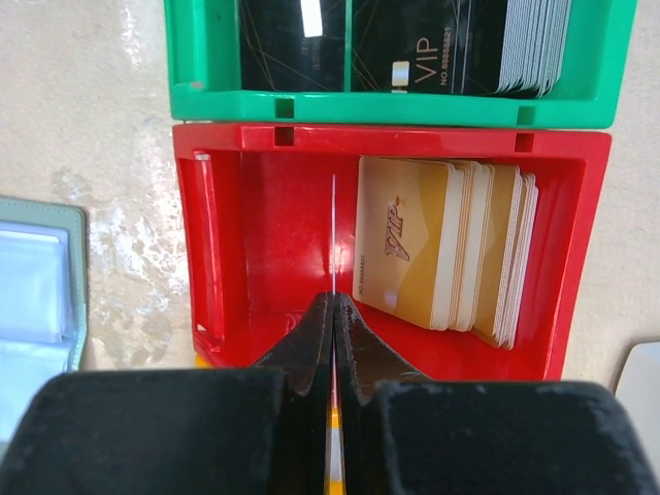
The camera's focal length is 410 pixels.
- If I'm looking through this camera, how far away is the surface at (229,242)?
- 208 mm
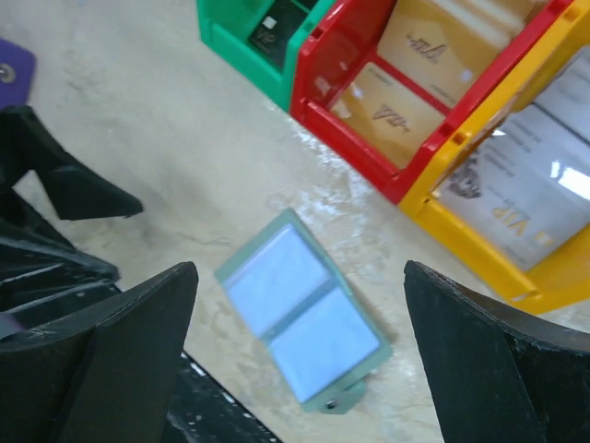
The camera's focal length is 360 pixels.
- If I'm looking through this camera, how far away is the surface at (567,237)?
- 255 mm
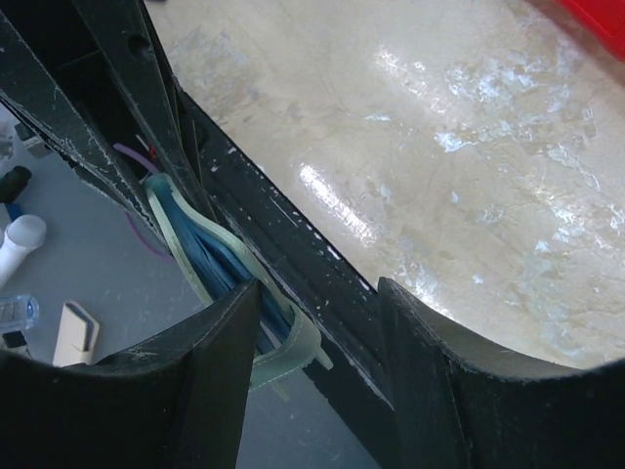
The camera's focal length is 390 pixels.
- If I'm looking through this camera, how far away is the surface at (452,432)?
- 66 mm
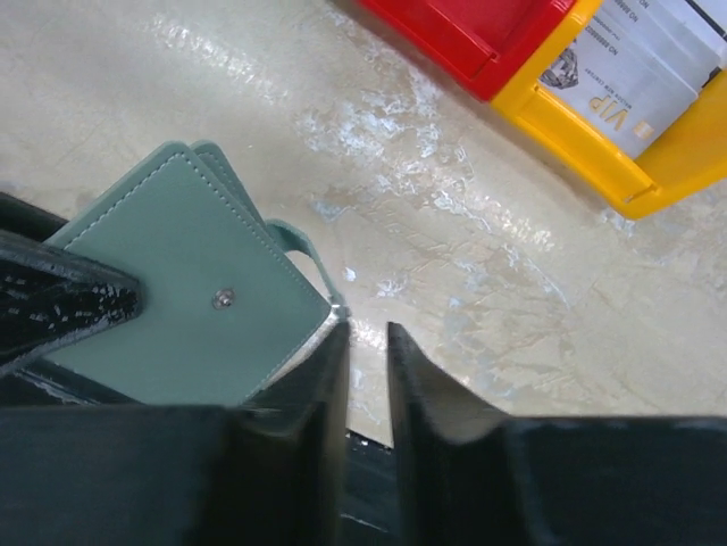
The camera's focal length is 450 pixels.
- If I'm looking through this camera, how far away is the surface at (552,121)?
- 254 mm
